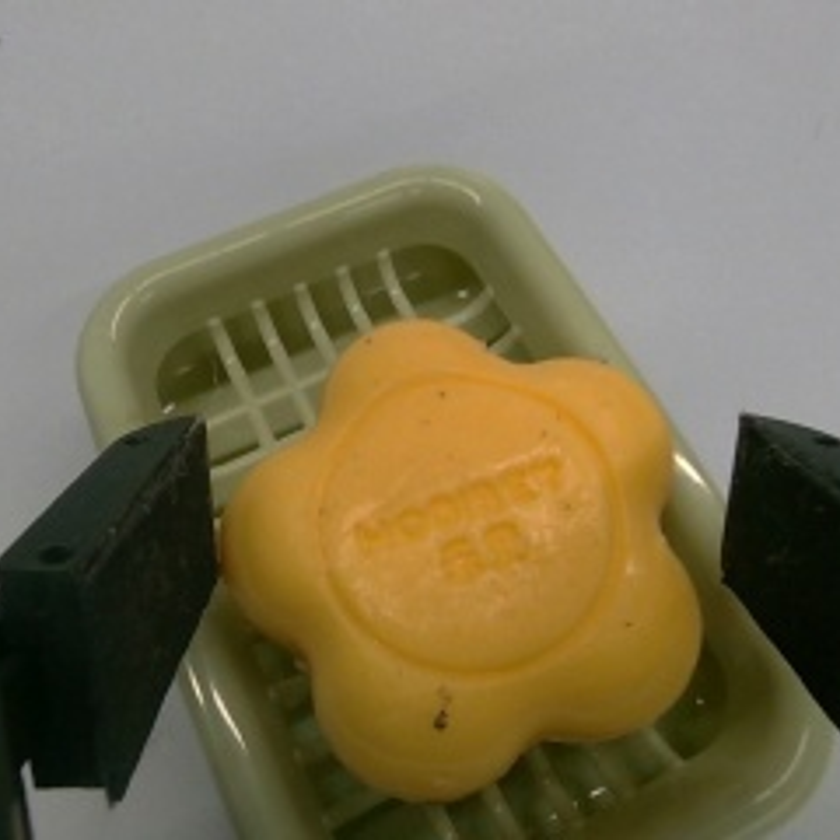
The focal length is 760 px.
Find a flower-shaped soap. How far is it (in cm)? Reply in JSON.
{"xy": [453, 565], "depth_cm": 7.8}
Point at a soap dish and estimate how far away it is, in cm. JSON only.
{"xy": [222, 330], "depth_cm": 14.3}
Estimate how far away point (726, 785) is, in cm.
10.3
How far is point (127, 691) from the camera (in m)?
0.071
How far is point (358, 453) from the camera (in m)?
0.084
